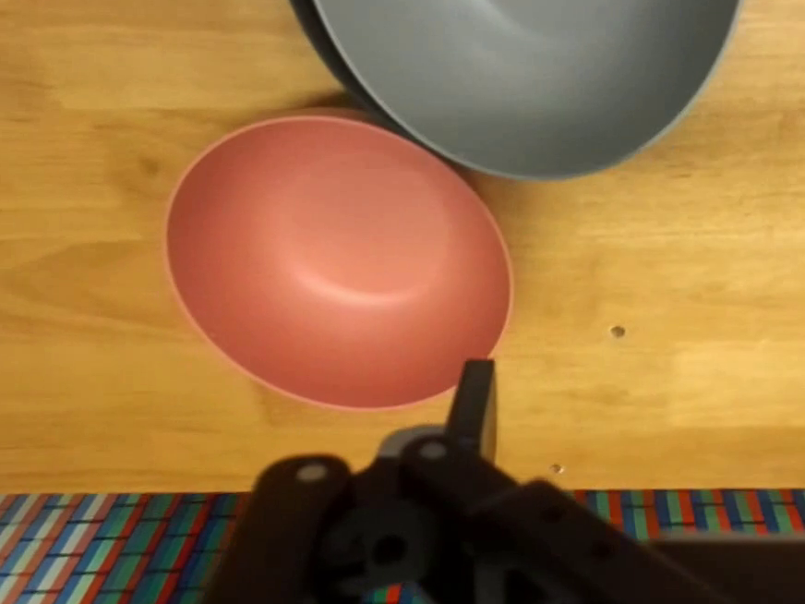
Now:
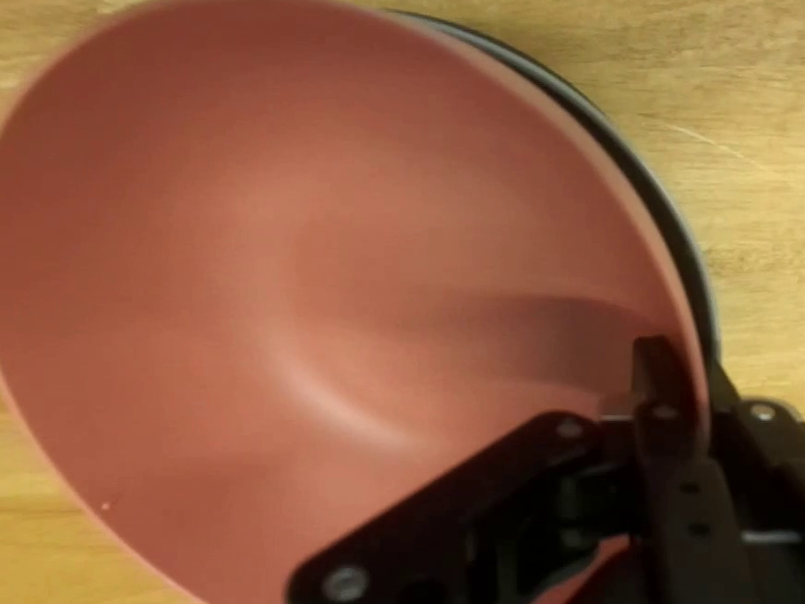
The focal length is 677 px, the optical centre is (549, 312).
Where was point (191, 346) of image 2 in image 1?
out of view
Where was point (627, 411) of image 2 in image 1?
on the gripper
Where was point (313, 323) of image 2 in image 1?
out of view
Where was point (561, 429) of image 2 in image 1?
on the gripper
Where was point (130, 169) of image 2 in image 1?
out of view
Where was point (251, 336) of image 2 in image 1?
out of view
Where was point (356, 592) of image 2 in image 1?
on the gripper
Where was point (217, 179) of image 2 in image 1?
out of view
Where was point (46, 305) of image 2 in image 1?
out of view
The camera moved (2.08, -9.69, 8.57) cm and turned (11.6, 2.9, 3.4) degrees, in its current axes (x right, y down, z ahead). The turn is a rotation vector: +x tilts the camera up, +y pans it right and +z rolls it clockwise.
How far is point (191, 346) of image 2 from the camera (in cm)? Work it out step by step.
Same point in image 1: out of view, so can't triangulate
Estimated depth: about 19.8 cm
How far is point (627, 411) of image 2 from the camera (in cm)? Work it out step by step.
Same point in image 1: it moves with the camera, so can't triangulate
Estimated depth: about 13.7 cm
